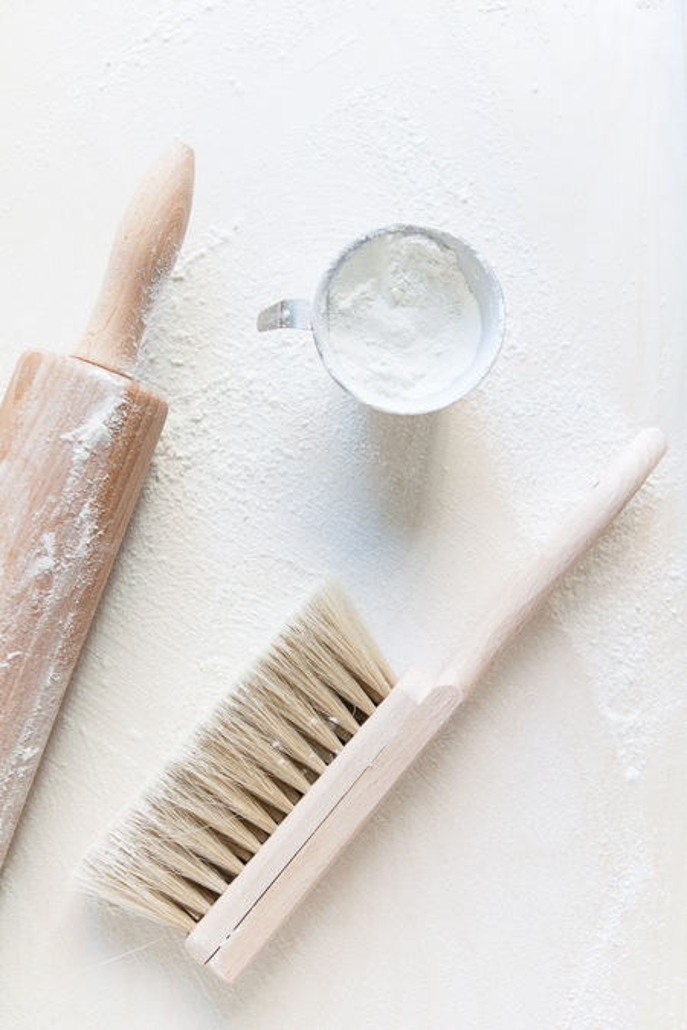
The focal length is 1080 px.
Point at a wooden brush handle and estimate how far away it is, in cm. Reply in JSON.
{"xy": [397, 740], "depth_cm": 45.3}
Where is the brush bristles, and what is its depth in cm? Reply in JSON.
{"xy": [241, 766], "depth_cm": 46.4}
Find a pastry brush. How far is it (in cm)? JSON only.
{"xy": [310, 754], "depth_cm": 46.5}
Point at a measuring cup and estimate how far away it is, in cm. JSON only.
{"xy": [365, 392], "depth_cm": 45.5}
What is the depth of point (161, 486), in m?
0.49
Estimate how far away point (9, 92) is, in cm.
50.3
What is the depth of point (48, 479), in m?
0.45
